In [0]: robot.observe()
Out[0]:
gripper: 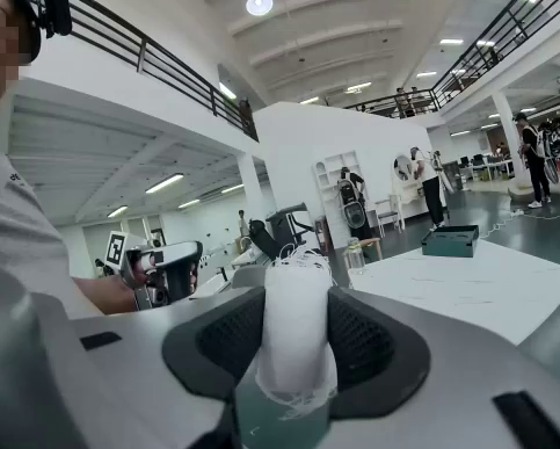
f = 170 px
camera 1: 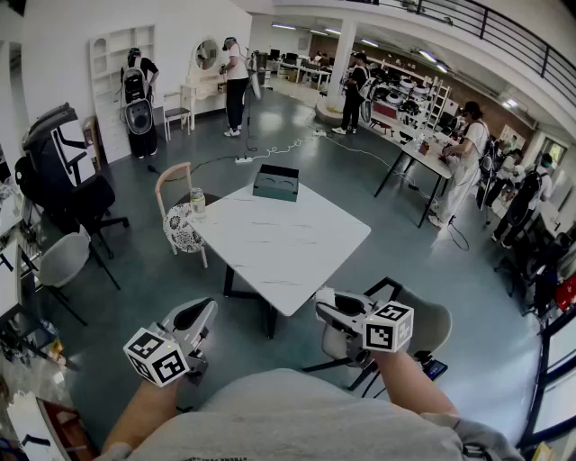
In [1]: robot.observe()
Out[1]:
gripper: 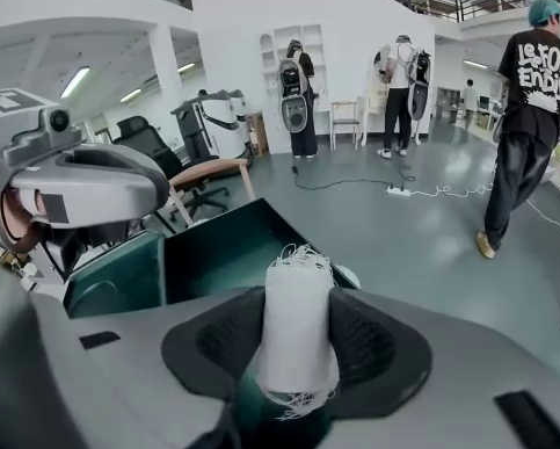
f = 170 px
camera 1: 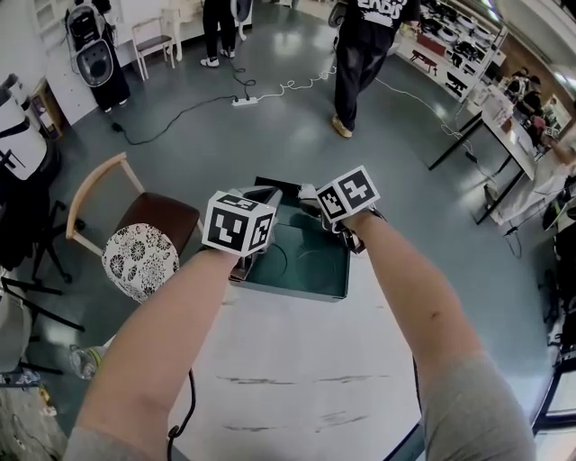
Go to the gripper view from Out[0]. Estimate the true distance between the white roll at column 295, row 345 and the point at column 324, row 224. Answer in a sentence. Going straight from the white roll at column 295, row 345 to the point at column 324, row 224 covers 3.41 meters.
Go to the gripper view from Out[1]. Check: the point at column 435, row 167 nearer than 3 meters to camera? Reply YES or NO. YES
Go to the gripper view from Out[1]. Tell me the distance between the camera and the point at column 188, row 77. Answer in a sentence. The picture puts the point at column 188, row 77 at a depth of 3.95 meters.
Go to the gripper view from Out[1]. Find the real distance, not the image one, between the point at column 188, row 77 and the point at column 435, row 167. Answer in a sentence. From the point at column 188, row 77 to the point at column 435, row 167 it is 6.45 meters.
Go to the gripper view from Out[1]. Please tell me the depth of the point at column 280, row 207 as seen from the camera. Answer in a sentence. The point at column 280, row 207 appears at a camera distance of 1.55 meters.
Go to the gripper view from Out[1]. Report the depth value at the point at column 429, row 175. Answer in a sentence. The point at column 429, row 175 has a depth from the camera of 1.47 meters.
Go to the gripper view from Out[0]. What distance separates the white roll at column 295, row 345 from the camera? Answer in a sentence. In camera coordinates, the white roll at column 295, row 345 has a depth of 0.12 meters.
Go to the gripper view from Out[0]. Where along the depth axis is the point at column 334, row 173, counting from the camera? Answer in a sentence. From the look of it, the point at column 334, row 173 is 3.42 meters from the camera.
